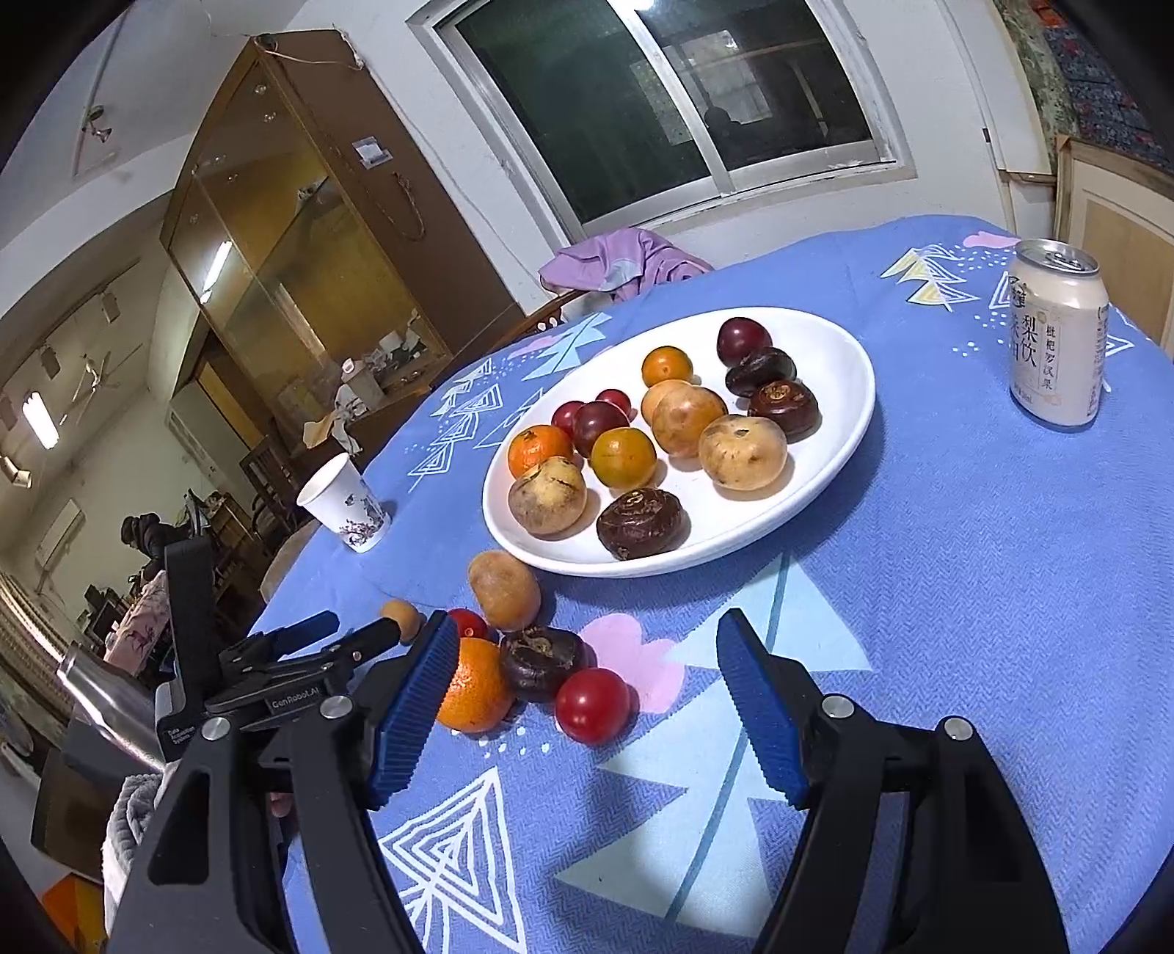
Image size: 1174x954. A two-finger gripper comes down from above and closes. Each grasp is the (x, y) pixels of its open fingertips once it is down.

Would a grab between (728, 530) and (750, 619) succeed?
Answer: Yes

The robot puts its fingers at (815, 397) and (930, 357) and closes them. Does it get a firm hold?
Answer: No

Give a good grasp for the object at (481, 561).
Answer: [[745, 426], [878, 382]]

